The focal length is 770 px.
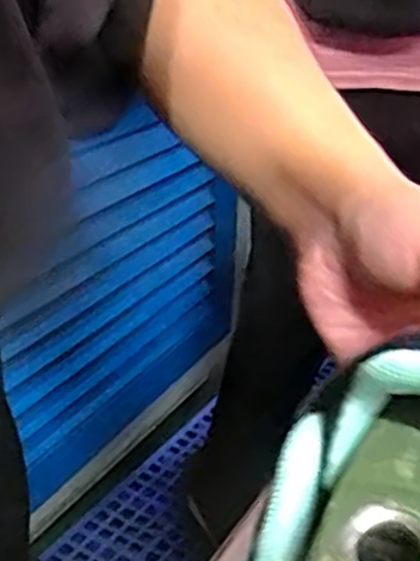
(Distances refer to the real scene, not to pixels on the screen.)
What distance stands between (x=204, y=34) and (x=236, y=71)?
0.082ft

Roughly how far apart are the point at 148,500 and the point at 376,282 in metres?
1.019

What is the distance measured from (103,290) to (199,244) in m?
0.196

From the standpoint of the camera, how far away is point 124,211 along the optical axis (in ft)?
3.891

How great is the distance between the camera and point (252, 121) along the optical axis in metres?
0.355

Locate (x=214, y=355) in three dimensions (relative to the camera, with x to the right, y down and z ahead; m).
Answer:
(0.008, 0.128, 1.331)

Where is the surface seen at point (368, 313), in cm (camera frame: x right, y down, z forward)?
(6.6, 1.4, 32.0)

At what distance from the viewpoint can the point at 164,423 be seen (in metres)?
1.348

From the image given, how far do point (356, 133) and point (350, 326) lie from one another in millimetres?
88

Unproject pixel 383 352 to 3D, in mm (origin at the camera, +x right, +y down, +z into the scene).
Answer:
(30, 13, 133)

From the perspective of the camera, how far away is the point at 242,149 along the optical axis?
1.186 feet

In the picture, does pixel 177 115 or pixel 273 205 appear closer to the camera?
pixel 273 205

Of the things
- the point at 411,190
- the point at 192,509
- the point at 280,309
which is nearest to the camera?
the point at 411,190

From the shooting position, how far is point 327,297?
32.6 cm

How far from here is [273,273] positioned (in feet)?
3.315

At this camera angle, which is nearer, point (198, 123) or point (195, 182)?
point (198, 123)

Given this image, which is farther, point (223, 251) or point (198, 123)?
point (223, 251)

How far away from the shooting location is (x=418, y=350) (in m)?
0.129

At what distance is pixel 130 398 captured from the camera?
4.425 feet

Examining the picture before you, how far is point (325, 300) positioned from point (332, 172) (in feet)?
0.179

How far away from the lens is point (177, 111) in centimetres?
39.0

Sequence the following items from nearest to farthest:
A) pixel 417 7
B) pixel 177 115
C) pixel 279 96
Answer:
pixel 279 96 < pixel 177 115 < pixel 417 7

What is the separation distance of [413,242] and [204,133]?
0.133m
